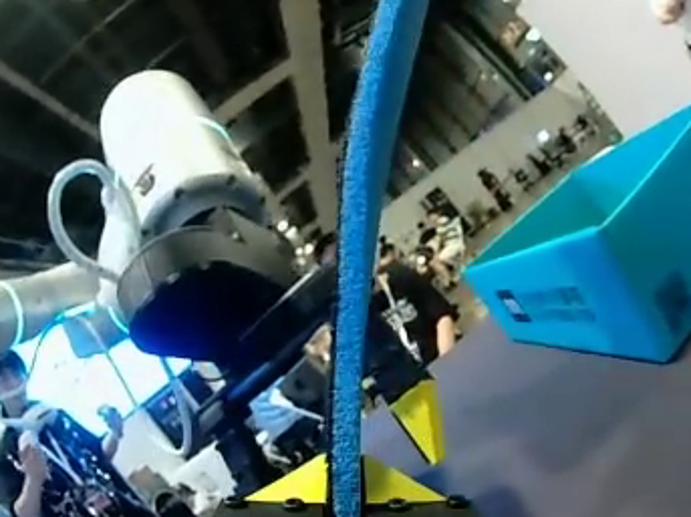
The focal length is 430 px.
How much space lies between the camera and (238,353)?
225 millimetres

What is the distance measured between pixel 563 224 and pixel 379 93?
696mm

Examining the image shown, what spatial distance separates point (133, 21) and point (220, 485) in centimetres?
603.2

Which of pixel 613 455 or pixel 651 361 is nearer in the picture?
pixel 613 455

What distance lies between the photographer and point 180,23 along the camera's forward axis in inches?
203.76

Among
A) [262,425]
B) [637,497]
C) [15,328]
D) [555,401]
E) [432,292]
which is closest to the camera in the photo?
[637,497]

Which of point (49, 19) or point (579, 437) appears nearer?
point (579, 437)

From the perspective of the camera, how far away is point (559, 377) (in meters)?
0.424

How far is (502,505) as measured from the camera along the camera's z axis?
298 mm

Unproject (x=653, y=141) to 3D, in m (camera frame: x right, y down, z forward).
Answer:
(0.423, -0.174, 0.459)

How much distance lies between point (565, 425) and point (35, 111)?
6.755 metres

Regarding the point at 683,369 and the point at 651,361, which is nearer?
the point at 683,369

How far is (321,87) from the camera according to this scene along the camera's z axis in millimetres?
7280

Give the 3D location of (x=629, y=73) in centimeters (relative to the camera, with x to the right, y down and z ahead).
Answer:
(373.5, -258.7, 433.9)

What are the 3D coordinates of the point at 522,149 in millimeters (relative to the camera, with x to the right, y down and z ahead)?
(3218, -2051, 7135)

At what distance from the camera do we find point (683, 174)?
0.304 metres

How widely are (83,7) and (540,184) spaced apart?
7840 mm

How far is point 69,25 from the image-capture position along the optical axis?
13.590ft

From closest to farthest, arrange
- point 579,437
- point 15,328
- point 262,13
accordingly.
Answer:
point 579,437 < point 15,328 < point 262,13

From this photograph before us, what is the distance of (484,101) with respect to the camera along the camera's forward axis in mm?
7535

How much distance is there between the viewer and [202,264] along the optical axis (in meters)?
0.179

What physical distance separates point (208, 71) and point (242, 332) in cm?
695.0

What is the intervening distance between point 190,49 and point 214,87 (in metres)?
0.891
